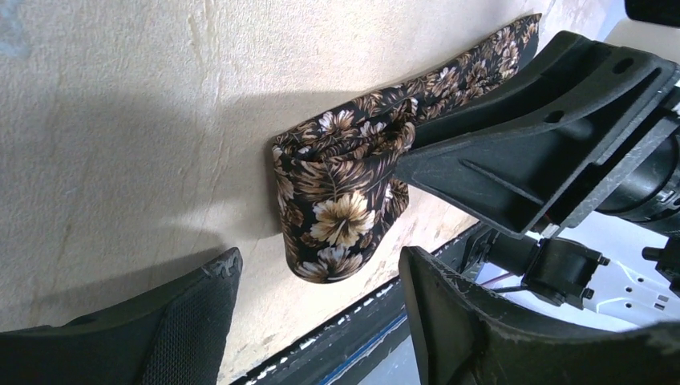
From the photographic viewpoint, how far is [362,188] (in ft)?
0.43

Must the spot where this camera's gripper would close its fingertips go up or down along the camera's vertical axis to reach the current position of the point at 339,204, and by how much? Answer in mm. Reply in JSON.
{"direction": "up", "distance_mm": 22}

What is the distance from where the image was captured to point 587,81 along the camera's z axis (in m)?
0.16

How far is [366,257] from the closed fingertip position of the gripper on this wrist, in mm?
17

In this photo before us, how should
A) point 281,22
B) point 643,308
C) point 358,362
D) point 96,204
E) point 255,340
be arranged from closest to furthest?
point 96,204 → point 281,22 → point 255,340 → point 358,362 → point 643,308

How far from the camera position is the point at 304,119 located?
156 millimetres

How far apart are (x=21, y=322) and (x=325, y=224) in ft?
0.32

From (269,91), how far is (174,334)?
91 mm

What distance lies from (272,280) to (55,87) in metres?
0.13

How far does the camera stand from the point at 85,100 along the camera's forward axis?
0.303 feet

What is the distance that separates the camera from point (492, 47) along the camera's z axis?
268 mm

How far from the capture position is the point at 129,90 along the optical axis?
0.10 metres

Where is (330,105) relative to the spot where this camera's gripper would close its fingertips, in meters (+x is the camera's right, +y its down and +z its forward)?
(0.001, -0.068, 0.017)

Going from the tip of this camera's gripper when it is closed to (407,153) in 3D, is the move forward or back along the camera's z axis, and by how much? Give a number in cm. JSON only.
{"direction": "forward", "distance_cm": 2.9}

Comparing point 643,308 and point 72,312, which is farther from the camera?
point 643,308

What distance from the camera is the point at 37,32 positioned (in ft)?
0.26

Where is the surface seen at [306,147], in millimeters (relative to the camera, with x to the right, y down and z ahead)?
(-16, -20, 144)

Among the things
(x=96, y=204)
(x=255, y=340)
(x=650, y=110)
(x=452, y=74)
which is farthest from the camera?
(x=452, y=74)

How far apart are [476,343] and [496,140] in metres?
0.12

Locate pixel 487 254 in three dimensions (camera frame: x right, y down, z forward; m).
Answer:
(0.215, 0.089, 0.520)

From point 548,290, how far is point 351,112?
424 mm

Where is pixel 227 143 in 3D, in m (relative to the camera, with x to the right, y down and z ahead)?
(-0.045, -0.020, 0.131)

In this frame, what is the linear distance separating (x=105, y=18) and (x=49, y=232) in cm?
6.2

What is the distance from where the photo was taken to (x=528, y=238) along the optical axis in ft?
1.65

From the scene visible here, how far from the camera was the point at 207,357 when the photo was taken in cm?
11.1

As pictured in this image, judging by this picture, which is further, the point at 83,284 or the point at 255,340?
the point at 255,340

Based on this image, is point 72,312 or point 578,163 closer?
point 72,312
